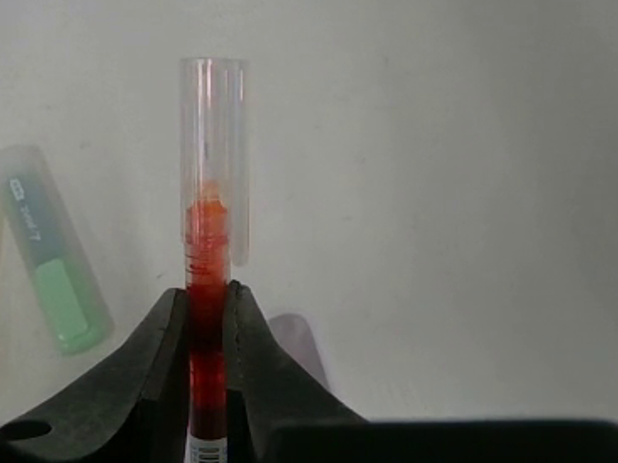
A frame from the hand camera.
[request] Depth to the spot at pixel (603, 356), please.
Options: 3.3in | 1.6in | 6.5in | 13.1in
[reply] 13.1in
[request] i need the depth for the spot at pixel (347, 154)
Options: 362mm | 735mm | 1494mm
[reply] 362mm
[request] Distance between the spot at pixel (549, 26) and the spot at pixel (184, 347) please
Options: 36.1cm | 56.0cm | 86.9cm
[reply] 36.1cm
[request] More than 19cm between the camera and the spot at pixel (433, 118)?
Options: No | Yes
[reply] Yes
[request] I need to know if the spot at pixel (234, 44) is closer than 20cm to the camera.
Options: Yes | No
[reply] No
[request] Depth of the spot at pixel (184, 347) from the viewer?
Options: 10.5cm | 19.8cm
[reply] 10.5cm
